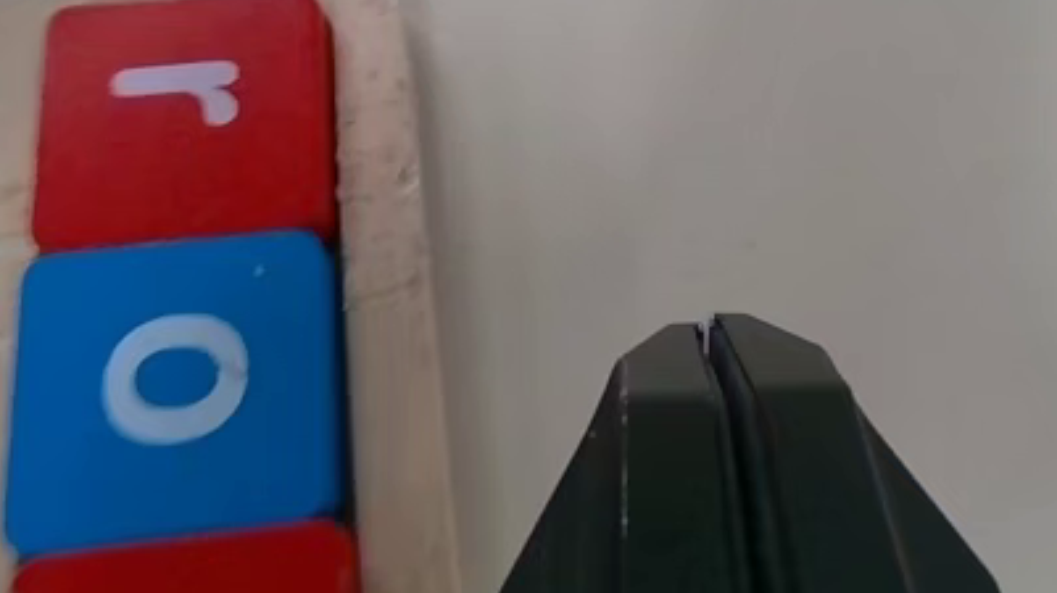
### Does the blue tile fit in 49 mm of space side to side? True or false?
true

